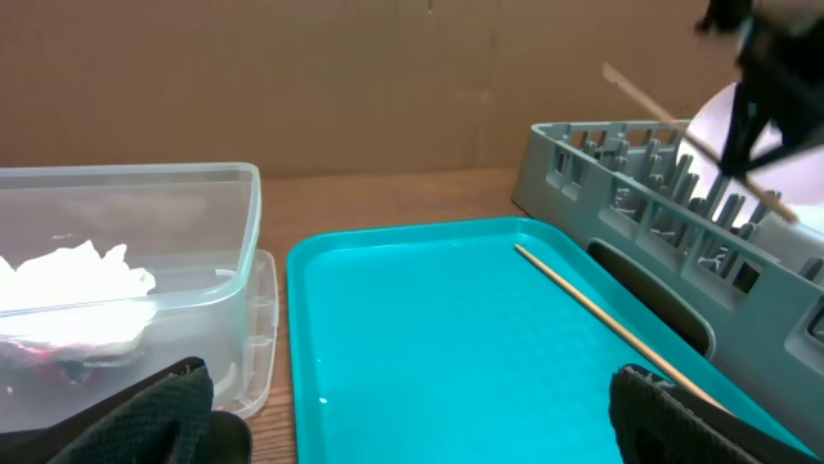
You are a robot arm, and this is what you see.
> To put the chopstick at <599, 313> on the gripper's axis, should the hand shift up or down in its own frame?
down
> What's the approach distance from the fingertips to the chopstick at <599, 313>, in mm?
~235 mm
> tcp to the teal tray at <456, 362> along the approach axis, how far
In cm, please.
~17.3 cm
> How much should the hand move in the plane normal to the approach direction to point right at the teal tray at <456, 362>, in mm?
right 33 mm and down 157 mm
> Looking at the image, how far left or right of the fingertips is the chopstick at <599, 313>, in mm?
right 168 mm
